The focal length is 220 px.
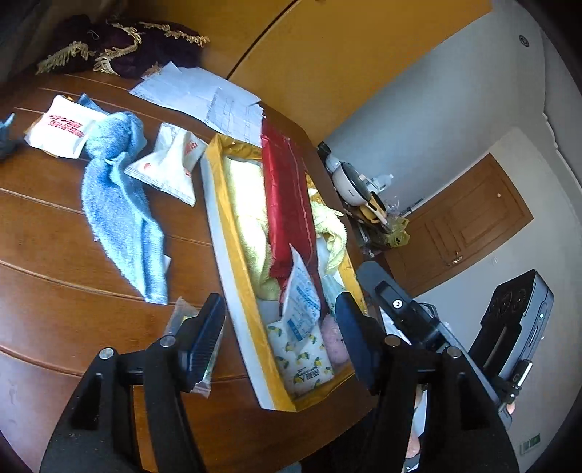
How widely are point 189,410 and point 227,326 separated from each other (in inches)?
3.27

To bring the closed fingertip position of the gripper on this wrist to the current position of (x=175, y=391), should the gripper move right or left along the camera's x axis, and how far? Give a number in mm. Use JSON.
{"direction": "left", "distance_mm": 31}

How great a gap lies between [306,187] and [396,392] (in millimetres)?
248

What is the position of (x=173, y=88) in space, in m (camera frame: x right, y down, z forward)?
(-0.205, -0.290, 0.325)

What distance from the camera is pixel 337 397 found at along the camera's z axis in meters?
0.215

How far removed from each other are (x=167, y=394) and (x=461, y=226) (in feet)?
9.410

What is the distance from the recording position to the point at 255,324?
156 mm

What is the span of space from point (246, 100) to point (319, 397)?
61.4cm

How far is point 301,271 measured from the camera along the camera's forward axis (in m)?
0.193

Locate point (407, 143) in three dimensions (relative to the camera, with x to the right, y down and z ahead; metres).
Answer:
(1.044, -0.780, 1.507)

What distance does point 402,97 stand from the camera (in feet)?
3.774

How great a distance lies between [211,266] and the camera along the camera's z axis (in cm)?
20.5

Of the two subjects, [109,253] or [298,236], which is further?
[298,236]

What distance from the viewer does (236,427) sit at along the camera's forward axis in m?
0.133

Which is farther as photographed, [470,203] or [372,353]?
[470,203]

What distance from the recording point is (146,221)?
0.567ft

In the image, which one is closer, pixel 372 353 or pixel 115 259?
pixel 372 353

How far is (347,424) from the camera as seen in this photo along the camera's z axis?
198mm

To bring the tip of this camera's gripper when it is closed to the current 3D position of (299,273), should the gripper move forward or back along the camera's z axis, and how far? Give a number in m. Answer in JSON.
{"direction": "forward", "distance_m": 0.060}

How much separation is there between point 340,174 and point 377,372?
1232 millimetres

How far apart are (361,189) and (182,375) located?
4.220 ft

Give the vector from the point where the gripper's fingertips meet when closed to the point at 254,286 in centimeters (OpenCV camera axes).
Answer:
(-2.3, 0.9, 7.0)

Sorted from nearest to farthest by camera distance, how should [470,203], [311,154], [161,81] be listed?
[161,81] < [311,154] < [470,203]

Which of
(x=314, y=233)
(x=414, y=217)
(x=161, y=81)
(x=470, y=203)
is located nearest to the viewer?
(x=314, y=233)

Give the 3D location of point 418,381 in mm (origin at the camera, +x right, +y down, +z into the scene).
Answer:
(51, 52, 58)

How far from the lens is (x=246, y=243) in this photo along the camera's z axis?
0.189 metres

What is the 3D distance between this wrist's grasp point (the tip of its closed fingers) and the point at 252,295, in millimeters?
37
